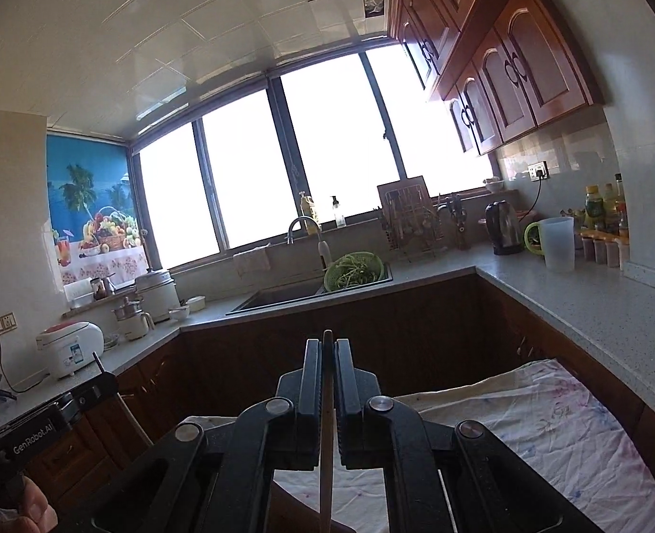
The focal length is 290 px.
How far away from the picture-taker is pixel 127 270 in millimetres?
1811

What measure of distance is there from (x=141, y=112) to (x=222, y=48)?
88.1cm

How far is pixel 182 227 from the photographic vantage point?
6.842 feet

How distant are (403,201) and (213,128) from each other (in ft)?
4.966

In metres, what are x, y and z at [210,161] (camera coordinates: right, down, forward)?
(-0.874, -0.786, 1.982)

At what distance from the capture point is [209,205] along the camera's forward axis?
2011 millimetres

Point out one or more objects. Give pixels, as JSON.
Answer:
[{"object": "pale wooden stick", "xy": [326, 464]}, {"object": "rice cooker", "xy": [72, 342]}]

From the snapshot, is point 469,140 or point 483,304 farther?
point 469,140

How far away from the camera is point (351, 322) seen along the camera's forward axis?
120.5 cm

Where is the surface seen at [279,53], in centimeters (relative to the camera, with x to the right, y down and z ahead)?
(-31.9, -144.3, 159.5)

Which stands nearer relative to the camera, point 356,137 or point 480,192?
point 480,192

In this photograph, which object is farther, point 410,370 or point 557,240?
point 410,370

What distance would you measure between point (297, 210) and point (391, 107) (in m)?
0.945

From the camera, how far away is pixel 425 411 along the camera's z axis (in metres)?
0.428

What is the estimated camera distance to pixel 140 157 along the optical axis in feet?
6.679

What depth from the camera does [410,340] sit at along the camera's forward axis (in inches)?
46.34

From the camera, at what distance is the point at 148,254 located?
208.2 cm

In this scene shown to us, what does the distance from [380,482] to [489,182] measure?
1749mm
